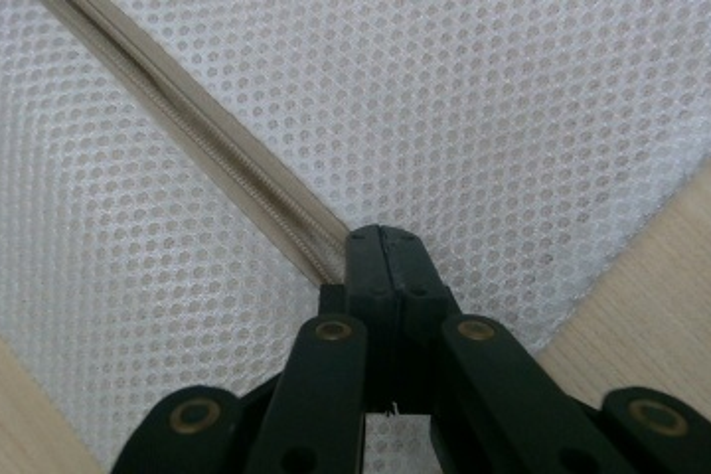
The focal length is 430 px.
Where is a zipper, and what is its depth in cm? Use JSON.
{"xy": [200, 137], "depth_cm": 12.0}
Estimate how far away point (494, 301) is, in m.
0.096
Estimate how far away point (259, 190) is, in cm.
11.7
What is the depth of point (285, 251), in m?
0.099
